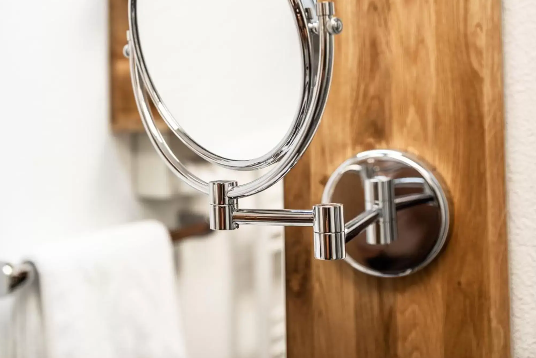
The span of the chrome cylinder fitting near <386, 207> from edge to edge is 0.9 inches.
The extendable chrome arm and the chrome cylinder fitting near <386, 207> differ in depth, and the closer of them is the extendable chrome arm.
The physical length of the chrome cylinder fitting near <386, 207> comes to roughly 2.0 inches.
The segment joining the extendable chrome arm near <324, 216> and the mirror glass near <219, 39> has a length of 6.1 inches.
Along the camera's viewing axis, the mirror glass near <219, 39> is 25.0 inches out.
